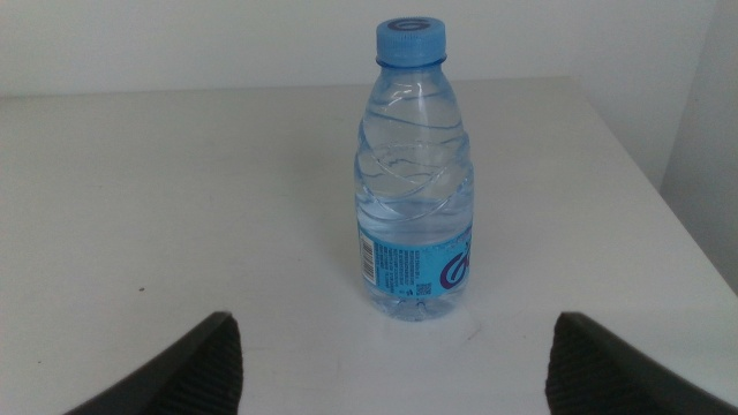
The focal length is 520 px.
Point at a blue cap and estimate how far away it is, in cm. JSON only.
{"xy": [411, 36], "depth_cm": 22.2}
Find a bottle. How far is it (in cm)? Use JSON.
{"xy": [413, 168], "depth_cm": 25.0}
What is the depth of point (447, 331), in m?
0.299
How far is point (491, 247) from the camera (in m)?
0.358
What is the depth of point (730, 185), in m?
0.541
